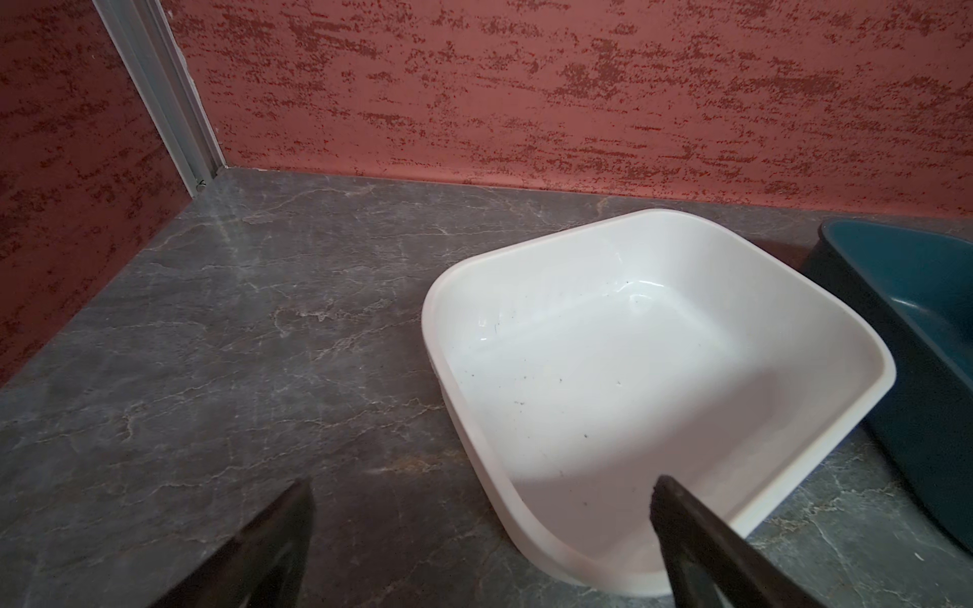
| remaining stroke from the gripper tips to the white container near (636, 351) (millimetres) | 146 |
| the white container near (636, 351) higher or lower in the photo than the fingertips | higher |
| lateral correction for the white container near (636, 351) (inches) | 4.5 to the right |
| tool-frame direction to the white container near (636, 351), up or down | down |
